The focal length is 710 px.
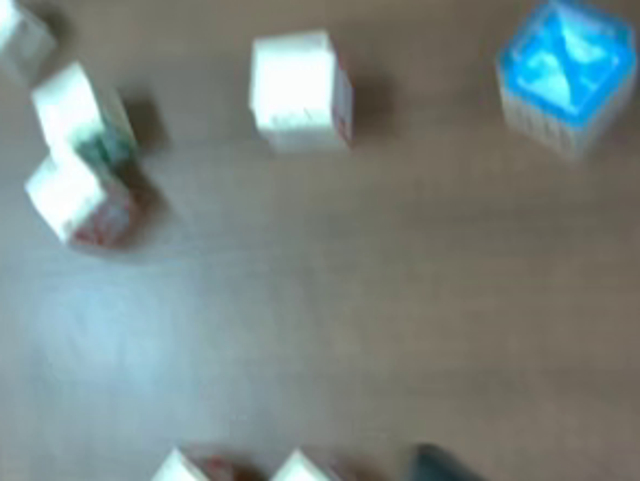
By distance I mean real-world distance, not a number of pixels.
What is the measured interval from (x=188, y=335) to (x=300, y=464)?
3.12 inches

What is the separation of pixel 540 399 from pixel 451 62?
12.7cm

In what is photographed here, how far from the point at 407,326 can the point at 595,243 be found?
0.07m

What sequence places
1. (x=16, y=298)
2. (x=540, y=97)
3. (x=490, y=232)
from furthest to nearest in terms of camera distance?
(x=16, y=298), (x=490, y=232), (x=540, y=97)

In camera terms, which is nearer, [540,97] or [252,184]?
[540,97]

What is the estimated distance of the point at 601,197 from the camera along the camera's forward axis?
0.851 feet

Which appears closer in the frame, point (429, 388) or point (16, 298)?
point (429, 388)

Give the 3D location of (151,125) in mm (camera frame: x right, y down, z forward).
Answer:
(-78, -53, 320)

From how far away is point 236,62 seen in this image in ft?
1.03

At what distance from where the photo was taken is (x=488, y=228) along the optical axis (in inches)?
10.53

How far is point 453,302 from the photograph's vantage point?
0.27m

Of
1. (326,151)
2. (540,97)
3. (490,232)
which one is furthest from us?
(326,151)

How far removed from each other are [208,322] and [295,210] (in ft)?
0.19

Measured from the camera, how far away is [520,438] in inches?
9.86

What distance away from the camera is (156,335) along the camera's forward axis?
297 mm

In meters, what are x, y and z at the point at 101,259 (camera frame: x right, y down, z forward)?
(-0.099, 0.009, 0.312)

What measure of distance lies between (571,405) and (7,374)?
235mm

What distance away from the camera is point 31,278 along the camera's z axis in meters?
0.32

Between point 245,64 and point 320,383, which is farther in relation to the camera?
point 245,64

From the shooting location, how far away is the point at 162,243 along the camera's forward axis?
0.30 m

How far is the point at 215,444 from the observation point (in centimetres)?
27.9

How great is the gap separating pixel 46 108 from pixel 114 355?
0.376ft

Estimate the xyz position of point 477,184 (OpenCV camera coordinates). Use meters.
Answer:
(0.056, -0.021, 0.272)
